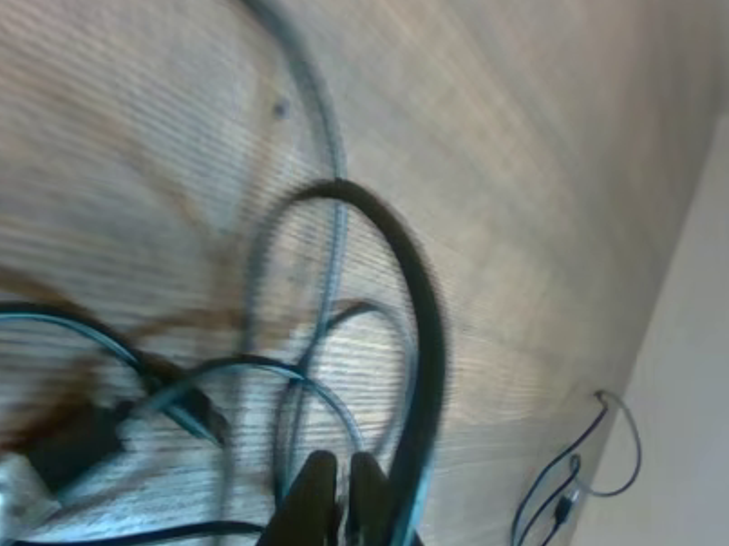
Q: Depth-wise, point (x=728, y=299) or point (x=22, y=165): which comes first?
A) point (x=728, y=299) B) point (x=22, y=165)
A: B
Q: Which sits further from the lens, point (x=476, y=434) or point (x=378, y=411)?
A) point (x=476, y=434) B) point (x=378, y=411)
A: A
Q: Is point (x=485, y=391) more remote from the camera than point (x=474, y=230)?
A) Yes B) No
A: A
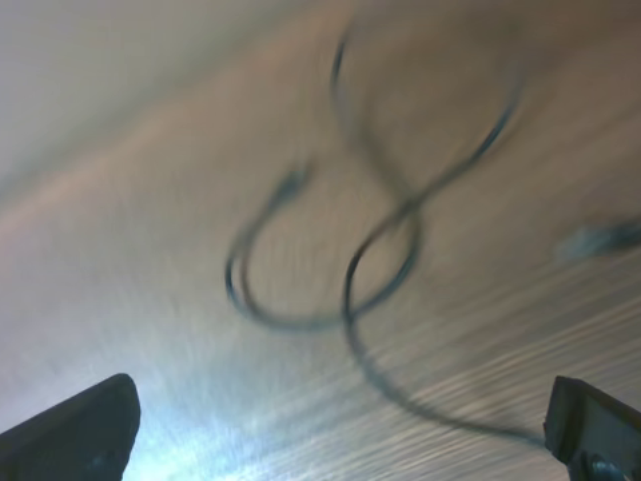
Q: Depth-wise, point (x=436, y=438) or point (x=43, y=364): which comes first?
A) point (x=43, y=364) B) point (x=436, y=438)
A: B
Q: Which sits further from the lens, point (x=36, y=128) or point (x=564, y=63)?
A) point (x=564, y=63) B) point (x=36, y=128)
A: B
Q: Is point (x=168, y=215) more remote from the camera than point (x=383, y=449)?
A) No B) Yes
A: B
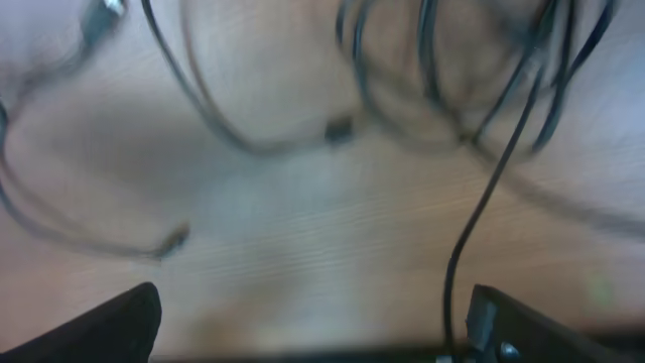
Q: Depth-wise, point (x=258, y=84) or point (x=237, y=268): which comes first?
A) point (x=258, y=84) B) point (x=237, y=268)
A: A
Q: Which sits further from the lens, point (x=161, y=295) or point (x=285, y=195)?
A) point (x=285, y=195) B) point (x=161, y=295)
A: B
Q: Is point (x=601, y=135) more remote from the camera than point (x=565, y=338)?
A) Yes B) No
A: A
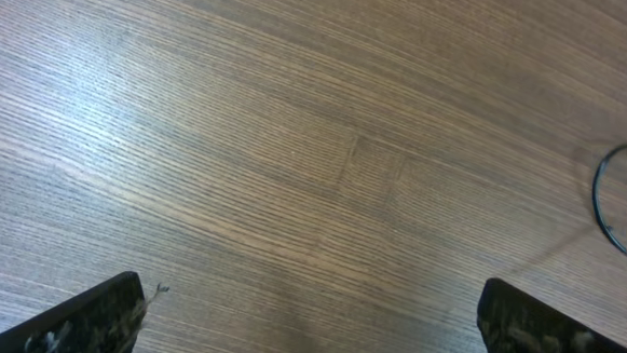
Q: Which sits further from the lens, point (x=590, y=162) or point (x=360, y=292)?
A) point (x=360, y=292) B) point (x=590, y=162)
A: B
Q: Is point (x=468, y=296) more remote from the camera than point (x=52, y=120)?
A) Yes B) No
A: A
